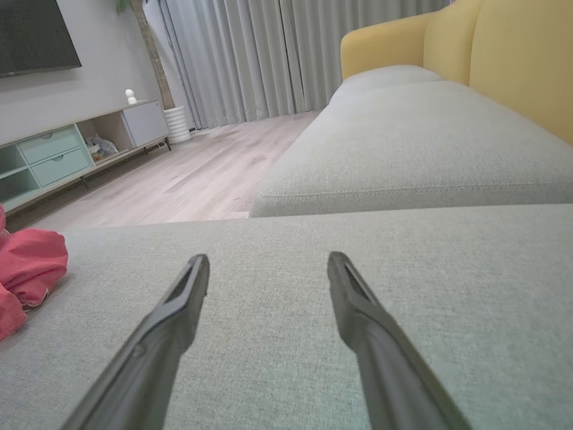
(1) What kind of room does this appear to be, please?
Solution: It appears to be a living room.
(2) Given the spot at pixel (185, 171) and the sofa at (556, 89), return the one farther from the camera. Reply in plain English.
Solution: Of the spot at pixel (185, 171) and the sofa at (556, 89), the more remote from the camera is the spot at pixel (185, 171).
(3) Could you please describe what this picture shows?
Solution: A gripper's two dark fingers reach over the grey seat of a sofa with a yellow back, with a crumpled red cloth at the left and a cabinet, a screen, a potted plant and curtains beyond.
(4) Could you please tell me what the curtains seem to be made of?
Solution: They seem to be made of fabric.
